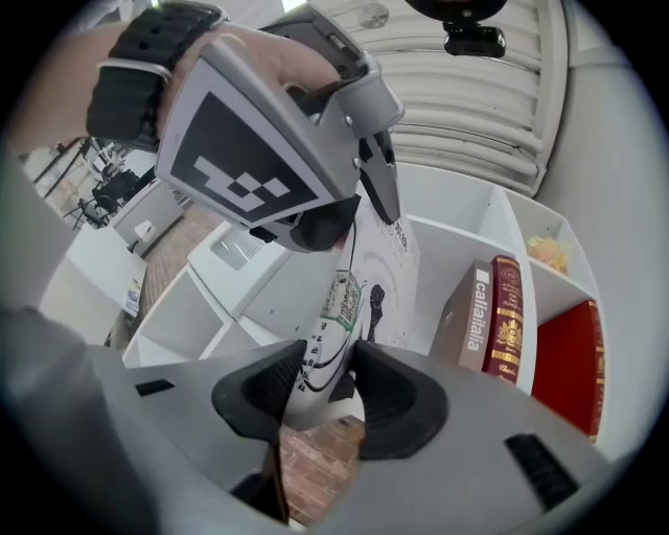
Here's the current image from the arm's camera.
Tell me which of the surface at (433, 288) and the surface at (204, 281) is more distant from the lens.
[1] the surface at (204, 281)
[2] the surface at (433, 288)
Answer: 2
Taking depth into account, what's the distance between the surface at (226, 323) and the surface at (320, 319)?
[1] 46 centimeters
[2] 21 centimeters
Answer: 2
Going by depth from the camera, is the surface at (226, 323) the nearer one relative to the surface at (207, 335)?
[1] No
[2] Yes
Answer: 2
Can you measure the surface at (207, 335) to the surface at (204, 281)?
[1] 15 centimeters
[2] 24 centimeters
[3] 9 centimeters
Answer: 2
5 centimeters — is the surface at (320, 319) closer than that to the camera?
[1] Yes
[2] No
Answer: 2
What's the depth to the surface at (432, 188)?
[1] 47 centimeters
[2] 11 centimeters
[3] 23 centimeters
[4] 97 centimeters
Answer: 1
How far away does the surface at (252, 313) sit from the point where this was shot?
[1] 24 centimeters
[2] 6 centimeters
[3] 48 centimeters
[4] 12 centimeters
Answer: 1
